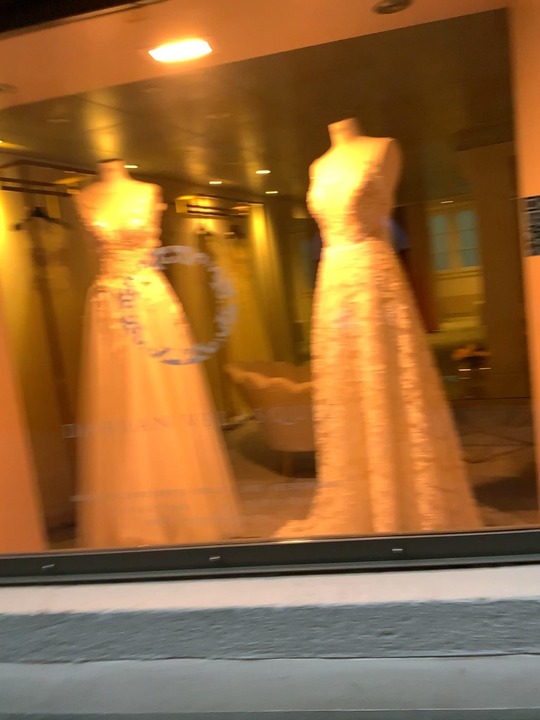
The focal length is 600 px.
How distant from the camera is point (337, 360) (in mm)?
2389

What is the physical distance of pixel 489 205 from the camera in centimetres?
438

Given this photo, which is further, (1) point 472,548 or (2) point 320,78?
(2) point 320,78

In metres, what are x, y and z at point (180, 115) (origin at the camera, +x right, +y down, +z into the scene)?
(-0.48, -1.29, 3.28)

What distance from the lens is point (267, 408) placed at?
11.6 feet

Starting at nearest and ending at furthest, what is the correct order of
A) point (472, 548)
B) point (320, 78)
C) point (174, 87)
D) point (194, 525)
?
point (472, 548) → point (194, 525) → point (174, 87) → point (320, 78)

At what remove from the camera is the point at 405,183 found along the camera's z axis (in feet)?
14.8

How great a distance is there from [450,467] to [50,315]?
2422 mm

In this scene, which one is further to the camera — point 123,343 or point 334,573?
point 123,343

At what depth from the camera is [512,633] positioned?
58.4 inches

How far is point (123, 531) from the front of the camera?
7.99 feet

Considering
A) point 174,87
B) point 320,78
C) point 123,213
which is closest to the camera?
point 123,213

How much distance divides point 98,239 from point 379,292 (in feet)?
3.88

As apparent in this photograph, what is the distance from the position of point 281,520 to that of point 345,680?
1.05 m

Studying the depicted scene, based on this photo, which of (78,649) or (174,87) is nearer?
(78,649)

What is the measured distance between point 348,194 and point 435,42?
955 millimetres

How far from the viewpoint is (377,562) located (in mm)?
1670

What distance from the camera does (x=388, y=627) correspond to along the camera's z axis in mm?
1540

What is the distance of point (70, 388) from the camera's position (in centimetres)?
345

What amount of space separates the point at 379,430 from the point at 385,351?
0.31 metres

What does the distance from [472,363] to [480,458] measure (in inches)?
47.8

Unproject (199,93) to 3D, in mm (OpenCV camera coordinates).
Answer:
(-337, -1266, 2934)

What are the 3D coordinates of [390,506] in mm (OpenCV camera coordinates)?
(474, 598, 2330)
